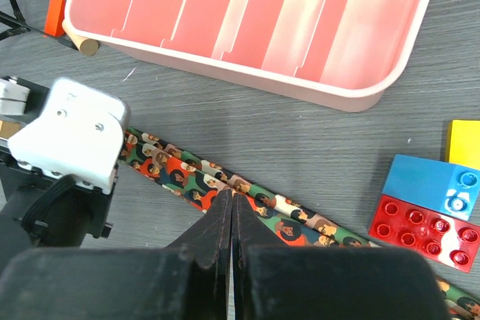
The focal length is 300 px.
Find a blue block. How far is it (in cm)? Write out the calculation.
Position in the image: (437, 185)
Edge pixels: (426, 207), (440, 161)
Span in the image = sqrt((440 - 426)^2 + (207 - 161)^2) = 48 px
True span: about 3.1 cm
Distance = focal length * true span / span in the image = 300 * 3.1 / 48 = 19.4 cm
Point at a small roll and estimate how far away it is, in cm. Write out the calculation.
Position in the image: (88, 46)
Edge pixels: (62, 28), (96, 51)
Span in the image = sqrt((96 - 62)^2 + (51 - 28)^2) = 41 px
True span: about 5.1 cm
Distance = focal length * true span / span in the image = 300 * 5.1 / 41 = 37.3 cm
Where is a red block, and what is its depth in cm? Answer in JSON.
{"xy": [411, 227], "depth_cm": 20.4}
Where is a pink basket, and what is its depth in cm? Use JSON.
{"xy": [291, 31], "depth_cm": 28.5}
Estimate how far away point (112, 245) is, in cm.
35.2
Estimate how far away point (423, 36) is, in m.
0.245
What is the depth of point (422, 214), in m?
0.201
